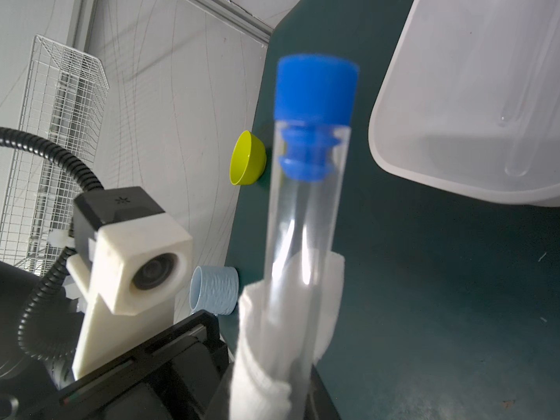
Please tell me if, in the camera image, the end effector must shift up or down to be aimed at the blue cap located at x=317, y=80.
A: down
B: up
B
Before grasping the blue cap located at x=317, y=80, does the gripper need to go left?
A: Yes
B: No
B
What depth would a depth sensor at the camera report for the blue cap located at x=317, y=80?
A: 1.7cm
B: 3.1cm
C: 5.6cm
C
